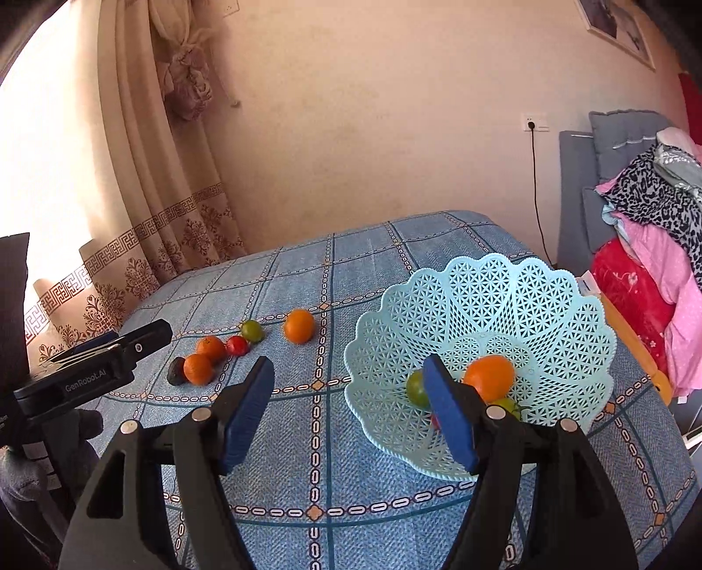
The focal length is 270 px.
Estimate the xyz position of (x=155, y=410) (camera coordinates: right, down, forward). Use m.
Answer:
(-0.244, 0.153, 0.251)

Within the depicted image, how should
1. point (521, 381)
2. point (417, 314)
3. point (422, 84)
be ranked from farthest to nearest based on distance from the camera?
point (422, 84), point (417, 314), point (521, 381)

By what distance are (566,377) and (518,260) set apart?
22.2cm

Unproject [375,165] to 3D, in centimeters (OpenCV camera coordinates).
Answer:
(11.7, -54.2, 108.4)

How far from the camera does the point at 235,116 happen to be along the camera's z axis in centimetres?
94.5

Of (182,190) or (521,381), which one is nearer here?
(521,381)

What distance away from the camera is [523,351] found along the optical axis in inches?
8.02

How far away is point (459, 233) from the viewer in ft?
1.40

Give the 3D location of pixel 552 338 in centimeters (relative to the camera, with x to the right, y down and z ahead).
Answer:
(18.1, 4.3, 18.7)

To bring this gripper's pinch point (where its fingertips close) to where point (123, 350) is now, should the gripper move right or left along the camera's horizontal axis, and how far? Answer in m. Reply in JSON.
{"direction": "left", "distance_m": 0.112}

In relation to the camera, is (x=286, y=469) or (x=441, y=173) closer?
(x=286, y=469)

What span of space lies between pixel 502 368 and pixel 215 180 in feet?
4.09

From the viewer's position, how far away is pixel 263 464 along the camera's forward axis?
0.19 metres

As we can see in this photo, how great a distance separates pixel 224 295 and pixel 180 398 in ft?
0.73

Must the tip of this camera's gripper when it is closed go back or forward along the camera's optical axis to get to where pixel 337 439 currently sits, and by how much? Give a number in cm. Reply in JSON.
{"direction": "forward", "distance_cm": 7.2}

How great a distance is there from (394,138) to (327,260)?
83.3 centimetres

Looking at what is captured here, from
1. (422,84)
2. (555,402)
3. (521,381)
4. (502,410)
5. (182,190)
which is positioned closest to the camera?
(502,410)

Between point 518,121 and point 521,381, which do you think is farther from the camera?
point 518,121

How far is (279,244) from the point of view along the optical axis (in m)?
1.28

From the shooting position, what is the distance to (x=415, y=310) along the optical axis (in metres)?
0.27

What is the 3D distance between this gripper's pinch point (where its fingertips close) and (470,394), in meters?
0.06

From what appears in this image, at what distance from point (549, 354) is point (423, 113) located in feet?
3.72

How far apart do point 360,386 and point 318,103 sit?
3.747 ft

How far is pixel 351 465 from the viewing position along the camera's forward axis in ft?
0.58

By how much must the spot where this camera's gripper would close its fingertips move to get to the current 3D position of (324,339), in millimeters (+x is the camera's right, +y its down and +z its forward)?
(-30, 21, 182)

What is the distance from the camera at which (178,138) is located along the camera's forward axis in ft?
2.71

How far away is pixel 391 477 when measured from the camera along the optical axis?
0.16 m
